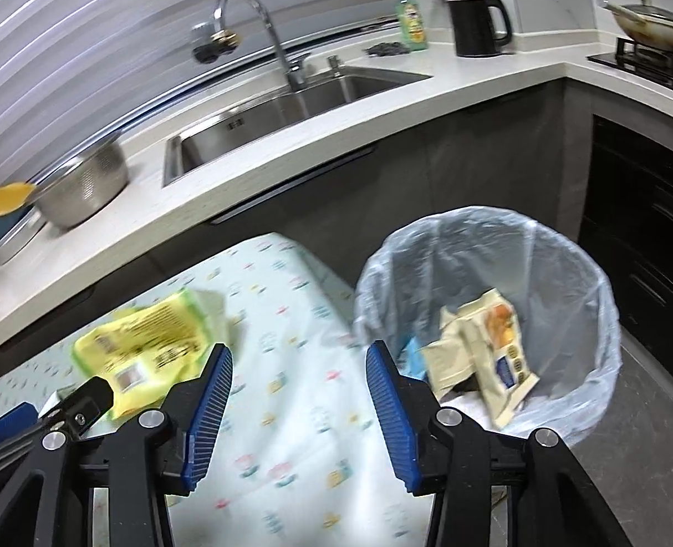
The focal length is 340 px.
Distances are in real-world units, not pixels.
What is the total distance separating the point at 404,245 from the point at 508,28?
748 mm

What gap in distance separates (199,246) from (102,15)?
82.3cm

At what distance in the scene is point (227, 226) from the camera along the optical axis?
50.2 cm

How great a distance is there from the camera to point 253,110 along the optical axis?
857mm

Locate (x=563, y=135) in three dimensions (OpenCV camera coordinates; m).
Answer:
(0.640, -0.370, 0.744)

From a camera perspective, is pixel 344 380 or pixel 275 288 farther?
pixel 275 288

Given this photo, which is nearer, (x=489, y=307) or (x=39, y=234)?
(x=489, y=307)

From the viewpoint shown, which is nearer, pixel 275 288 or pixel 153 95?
pixel 275 288

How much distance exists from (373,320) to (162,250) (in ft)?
1.156

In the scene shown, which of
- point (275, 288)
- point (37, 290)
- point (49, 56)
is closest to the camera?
point (275, 288)

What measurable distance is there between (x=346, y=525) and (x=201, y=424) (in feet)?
0.537

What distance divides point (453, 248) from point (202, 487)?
342 mm

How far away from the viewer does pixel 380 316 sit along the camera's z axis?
32.8cm

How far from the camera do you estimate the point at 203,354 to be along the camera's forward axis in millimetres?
276

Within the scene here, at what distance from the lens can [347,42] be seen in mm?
932

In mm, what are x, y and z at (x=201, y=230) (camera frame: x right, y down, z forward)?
(-201, -64, 484)

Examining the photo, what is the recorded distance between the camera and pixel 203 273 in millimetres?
420

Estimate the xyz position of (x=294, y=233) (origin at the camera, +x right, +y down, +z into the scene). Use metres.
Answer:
(-0.069, -0.067, 0.566)

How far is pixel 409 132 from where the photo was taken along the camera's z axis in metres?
0.551

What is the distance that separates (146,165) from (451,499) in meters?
0.851

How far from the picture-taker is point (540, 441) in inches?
2.67

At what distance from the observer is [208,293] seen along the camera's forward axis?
0.282 m

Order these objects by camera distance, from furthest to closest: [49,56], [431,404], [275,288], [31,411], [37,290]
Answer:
[49,56]
[37,290]
[275,288]
[31,411]
[431,404]
